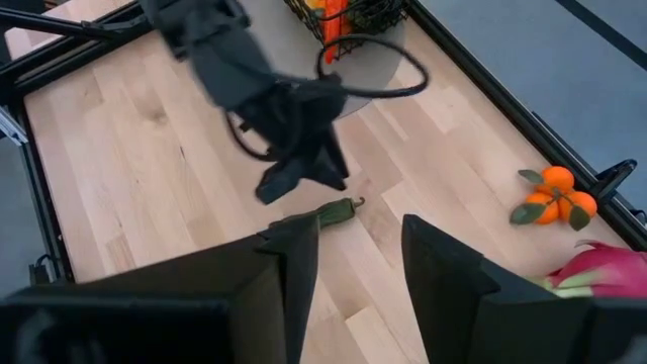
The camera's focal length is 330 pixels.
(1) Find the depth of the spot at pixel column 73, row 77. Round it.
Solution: 26 inches
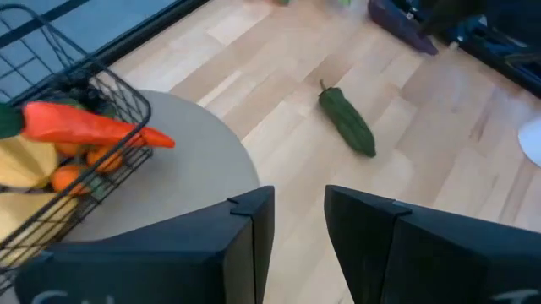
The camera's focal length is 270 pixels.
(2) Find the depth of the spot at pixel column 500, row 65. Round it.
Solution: 21 inches
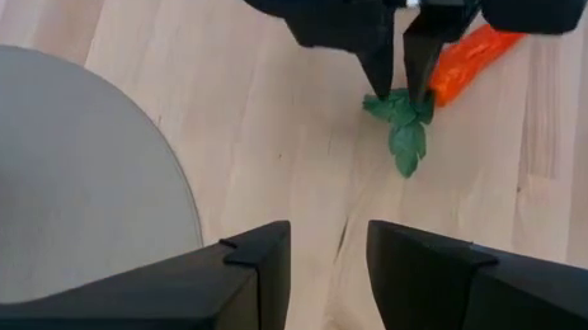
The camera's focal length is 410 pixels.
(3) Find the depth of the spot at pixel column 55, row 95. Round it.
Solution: 13 inches
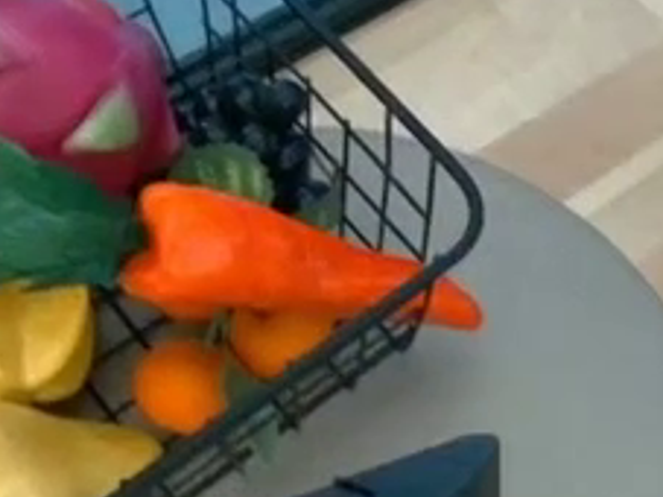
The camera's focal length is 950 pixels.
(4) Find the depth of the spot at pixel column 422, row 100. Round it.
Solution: 19 inches
